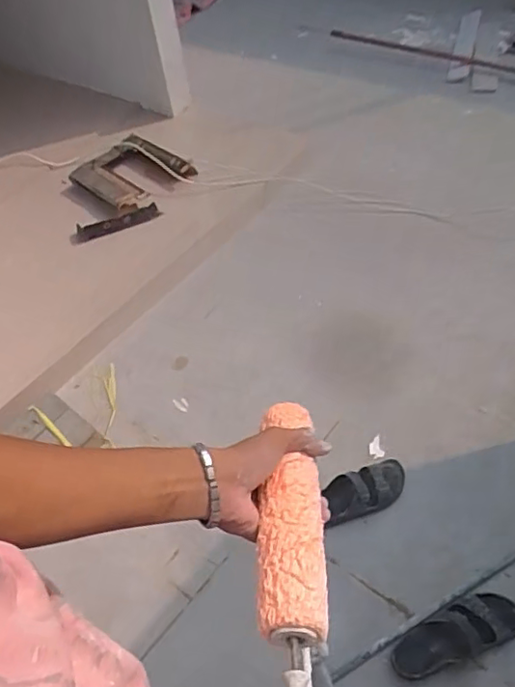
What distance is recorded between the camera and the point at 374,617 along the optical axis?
4.169 ft

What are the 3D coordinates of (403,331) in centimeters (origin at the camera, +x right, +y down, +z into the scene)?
(46.2, -3.5, 190.4)

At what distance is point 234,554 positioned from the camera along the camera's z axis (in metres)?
1.386

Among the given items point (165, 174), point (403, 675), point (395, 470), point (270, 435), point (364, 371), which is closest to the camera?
point (270, 435)

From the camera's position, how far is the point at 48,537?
422 mm

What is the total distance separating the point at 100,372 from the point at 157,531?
562 mm

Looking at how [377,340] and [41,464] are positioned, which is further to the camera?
[377,340]

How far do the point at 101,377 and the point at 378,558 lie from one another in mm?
948

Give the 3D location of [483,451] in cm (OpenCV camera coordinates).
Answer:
(58.8, 28.3, 155.1)

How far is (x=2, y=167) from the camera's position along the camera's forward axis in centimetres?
229.4

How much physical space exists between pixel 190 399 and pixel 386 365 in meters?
0.599

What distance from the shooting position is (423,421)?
1.632 metres

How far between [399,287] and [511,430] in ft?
2.159

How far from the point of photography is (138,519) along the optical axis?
0.449 metres

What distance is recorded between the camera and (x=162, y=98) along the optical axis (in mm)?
2517

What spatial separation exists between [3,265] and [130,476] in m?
1.848

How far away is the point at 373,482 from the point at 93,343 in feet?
3.243

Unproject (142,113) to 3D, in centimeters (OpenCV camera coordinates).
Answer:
(-50.2, -99.1, 260.4)

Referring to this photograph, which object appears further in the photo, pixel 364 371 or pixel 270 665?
pixel 364 371

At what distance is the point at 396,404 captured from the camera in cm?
168.8

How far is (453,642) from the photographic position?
1.200m

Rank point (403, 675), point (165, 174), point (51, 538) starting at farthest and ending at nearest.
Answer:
point (165, 174) → point (403, 675) → point (51, 538)
